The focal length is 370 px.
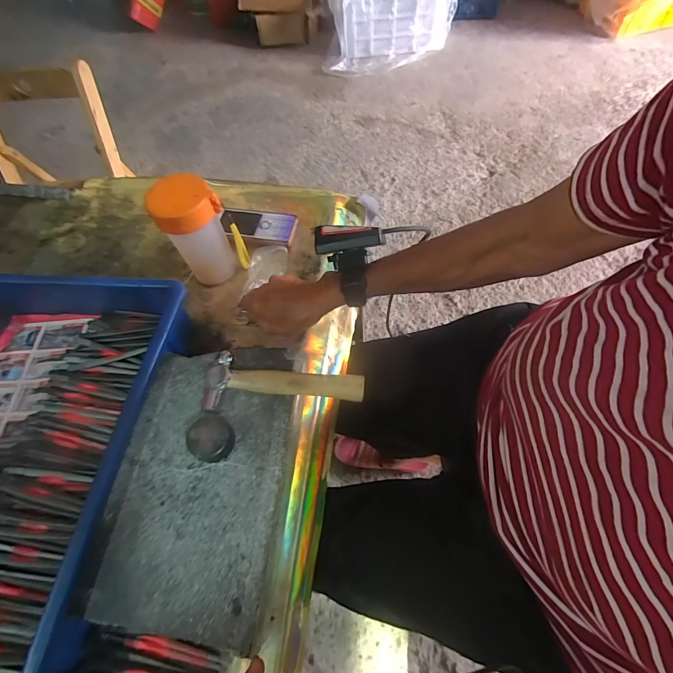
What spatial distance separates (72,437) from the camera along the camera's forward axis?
366 mm

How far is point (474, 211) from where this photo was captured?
1261mm

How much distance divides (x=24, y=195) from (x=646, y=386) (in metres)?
0.84

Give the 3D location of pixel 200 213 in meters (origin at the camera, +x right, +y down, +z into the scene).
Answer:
(-0.148, -0.134, 0.399)

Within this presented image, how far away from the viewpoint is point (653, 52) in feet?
5.33

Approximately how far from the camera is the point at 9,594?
30.9 centimetres

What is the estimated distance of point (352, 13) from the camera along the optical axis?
1655 millimetres

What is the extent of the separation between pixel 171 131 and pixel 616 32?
6.637 ft

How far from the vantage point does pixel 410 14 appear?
1.67 m

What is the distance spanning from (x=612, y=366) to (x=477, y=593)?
0.26 meters

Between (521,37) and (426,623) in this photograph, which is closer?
(426,623)

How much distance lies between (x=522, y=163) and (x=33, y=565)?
1632mm

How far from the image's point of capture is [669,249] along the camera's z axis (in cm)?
21.7

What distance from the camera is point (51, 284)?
1.397 feet

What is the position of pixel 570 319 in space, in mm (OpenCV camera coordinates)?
(164, -12, 257)

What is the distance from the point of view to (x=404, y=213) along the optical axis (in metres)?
1.28

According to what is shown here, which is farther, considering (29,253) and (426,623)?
(29,253)

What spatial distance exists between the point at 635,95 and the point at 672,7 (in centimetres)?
53.8

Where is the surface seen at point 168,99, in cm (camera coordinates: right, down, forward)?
(-80.6, -113.5, 175.7)

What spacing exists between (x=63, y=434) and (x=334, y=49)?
7.125 feet

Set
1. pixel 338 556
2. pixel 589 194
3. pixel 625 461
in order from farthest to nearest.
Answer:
pixel 338 556, pixel 589 194, pixel 625 461

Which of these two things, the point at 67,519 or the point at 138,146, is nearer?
the point at 67,519

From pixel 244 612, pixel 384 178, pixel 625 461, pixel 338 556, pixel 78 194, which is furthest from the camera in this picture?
pixel 384 178
